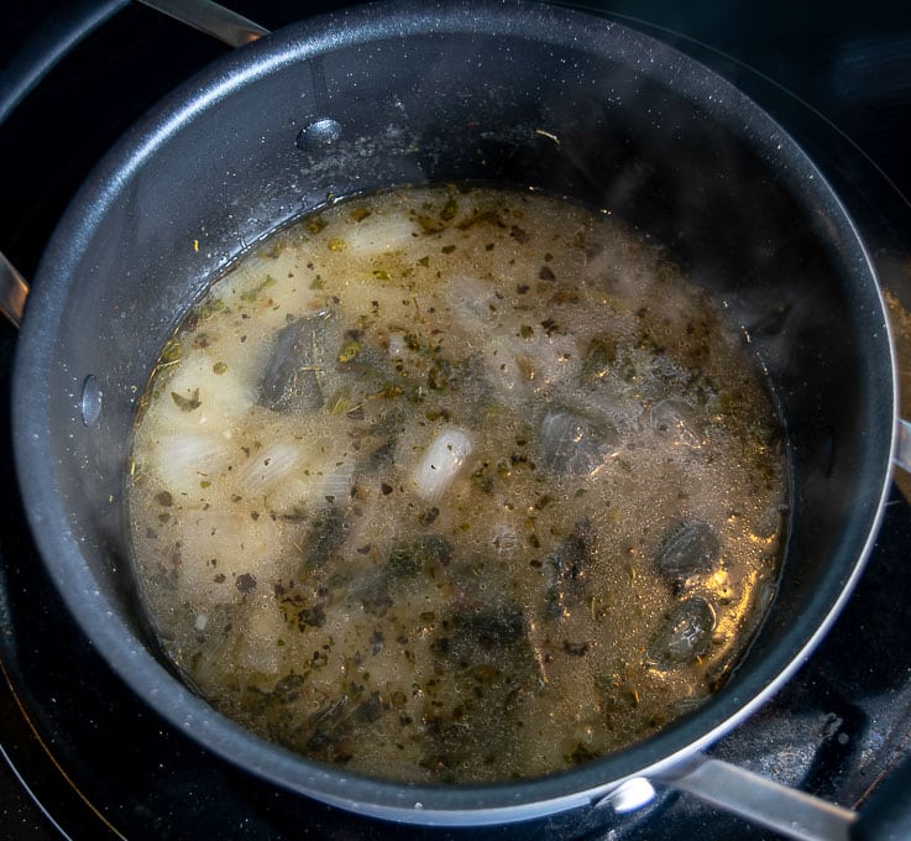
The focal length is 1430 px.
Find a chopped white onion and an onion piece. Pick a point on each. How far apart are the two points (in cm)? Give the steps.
Chopped white onion: at (441, 463), depth: about 43.8 cm
Onion piece: at (189, 460), depth: about 44.3 cm
Difference across the image: about 7.8 cm
Depth difference = 44.3 - 43.8 = 0.5 cm
Distance = sqrt(difference across the image^2 + depth difference^2) = sqrt(7.8^2 + 0.5^2) = 7.8 cm
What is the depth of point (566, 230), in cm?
47.9
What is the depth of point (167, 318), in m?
0.462
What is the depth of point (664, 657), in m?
0.414
